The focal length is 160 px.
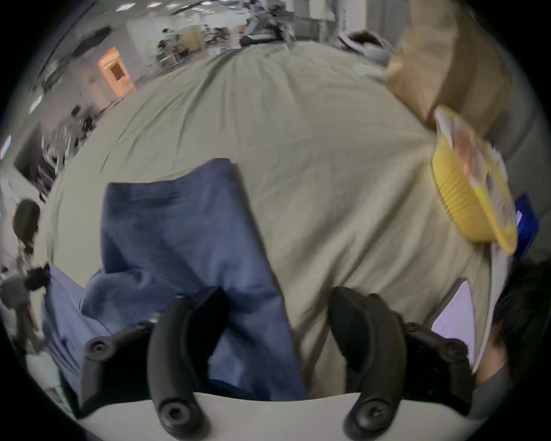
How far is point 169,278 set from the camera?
97 millimetres

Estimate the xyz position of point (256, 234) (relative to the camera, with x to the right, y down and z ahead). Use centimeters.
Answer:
(-1.2, 0.9, 10.3)

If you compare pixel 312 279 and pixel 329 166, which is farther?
pixel 329 166

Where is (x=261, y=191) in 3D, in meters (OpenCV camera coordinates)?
(-0.010, -0.020, 0.112)

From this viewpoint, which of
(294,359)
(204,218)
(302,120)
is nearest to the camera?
(294,359)

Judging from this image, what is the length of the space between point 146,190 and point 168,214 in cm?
4.2

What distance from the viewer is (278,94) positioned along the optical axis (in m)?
0.157

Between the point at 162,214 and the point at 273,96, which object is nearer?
the point at 162,214

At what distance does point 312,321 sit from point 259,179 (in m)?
0.100

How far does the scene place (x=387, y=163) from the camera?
0.380ft

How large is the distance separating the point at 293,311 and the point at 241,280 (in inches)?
1.42

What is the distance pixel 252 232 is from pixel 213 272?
0.037m

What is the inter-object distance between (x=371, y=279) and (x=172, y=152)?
204 millimetres

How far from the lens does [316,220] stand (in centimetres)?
10.3

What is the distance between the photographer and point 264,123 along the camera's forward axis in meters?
0.138

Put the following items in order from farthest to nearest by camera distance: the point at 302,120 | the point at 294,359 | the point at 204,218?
the point at 302,120, the point at 204,218, the point at 294,359

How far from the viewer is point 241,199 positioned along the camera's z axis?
11.0cm

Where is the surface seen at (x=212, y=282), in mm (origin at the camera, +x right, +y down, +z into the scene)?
(-42, 40, 98)

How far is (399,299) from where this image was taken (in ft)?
0.267

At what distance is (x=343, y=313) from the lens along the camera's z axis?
77mm

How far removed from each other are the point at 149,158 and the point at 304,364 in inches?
9.08

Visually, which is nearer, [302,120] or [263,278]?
[263,278]

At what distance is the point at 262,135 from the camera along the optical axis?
0.132 m
